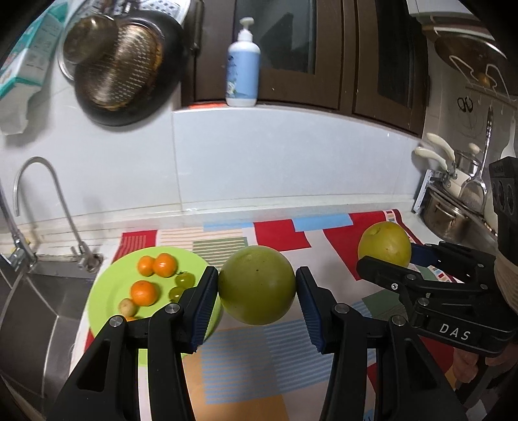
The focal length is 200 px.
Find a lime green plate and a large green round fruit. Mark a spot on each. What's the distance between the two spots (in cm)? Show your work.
Lime green plate: pixel (107, 288), depth ~ 24.4 cm
Large green round fruit: pixel (256, 285), depth ~ 9.9 cm
Gap across the image ~ 25.8 cm
Depth gap = 24.4 - 9.9 = 14.5 cm
Total distance = sqrt(gap across the image**2 + depth gap**2) = sqrt(25.8**2 + 14.5**2) = 29.6 cm
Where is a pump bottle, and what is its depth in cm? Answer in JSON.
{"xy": [243, 74], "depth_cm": 28.2}
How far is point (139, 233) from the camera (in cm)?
37.0
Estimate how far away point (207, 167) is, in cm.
36.3
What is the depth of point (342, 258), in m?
0.359
